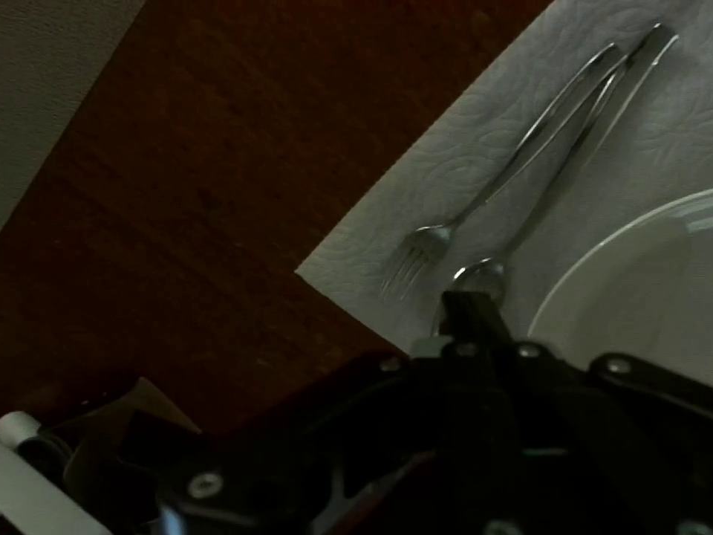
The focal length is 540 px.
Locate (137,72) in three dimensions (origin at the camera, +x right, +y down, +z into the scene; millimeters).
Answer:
(-108, -96, 270)

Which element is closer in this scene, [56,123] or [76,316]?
[56,123]

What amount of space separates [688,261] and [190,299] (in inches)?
11.91

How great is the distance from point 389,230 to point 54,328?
0.23 meters

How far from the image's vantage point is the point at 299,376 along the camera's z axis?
377 mm

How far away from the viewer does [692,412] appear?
104mm

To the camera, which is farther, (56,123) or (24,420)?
(24,420)

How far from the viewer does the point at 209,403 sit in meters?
0.39

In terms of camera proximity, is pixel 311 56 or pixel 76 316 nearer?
pixel 311 56

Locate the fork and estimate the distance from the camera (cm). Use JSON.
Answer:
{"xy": [428, 239], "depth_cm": 31.6}

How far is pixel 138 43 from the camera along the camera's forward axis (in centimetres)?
26.3

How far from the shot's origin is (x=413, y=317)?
34.4cm

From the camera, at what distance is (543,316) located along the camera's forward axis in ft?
1.04

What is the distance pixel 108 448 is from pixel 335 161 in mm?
235

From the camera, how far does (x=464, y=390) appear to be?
0.10 meters

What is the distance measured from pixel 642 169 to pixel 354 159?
0.16 meters

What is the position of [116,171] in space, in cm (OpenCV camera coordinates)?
(-13.0, -5.2, 29.7)

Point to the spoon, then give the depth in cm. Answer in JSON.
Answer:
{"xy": [481, 273], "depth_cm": 32.5}

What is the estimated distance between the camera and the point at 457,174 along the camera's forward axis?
0.970 ft
